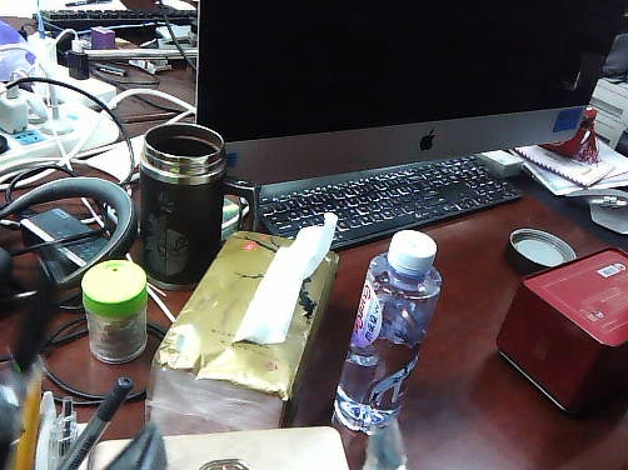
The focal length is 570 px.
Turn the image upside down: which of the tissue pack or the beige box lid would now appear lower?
The tissue pack.

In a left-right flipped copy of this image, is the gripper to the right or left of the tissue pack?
Left.

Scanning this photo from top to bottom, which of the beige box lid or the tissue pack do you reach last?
The beige box lid.

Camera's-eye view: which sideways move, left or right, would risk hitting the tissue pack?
Left.

